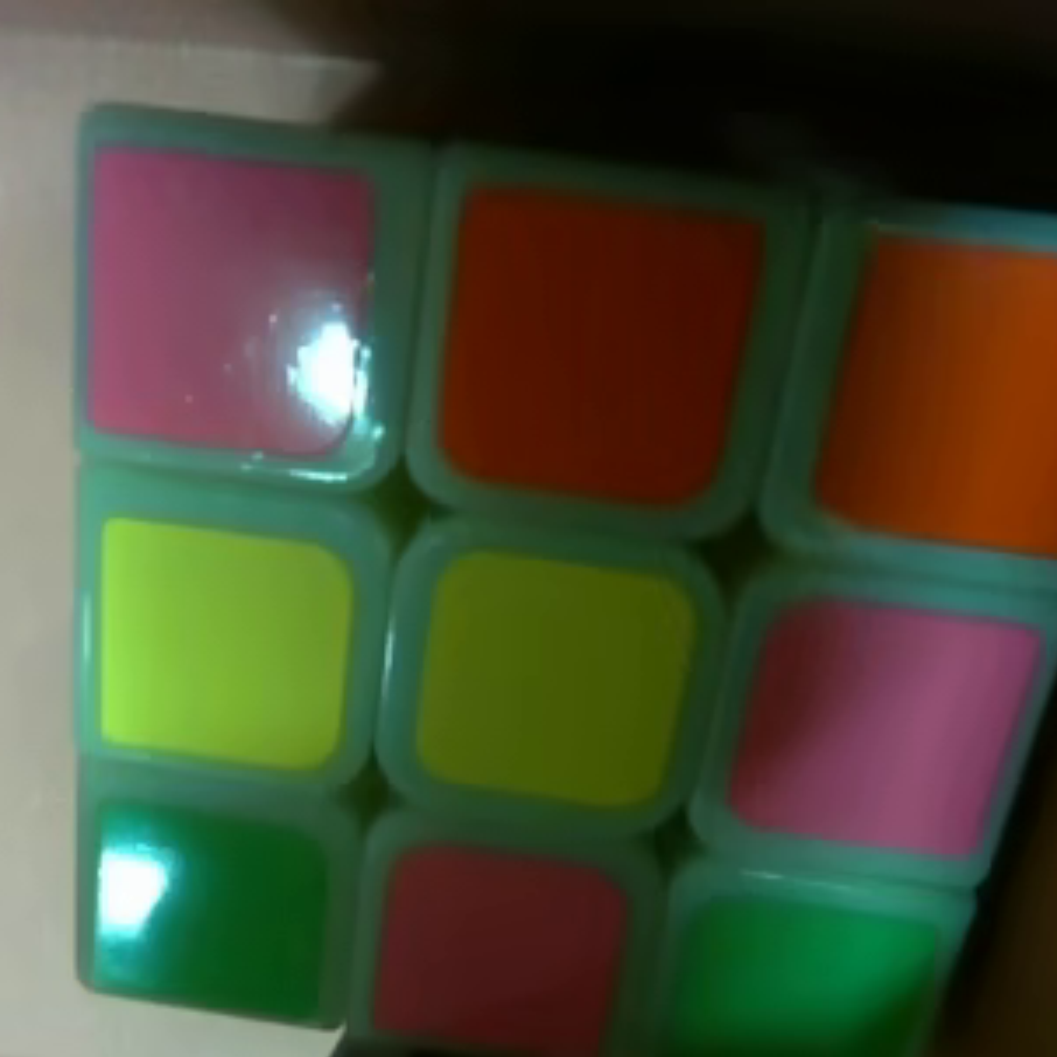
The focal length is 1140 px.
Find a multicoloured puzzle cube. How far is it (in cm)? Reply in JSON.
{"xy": [551, 782], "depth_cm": 6.6}
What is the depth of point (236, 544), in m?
0.063
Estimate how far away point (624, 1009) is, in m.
0.071
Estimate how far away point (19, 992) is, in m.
0.148
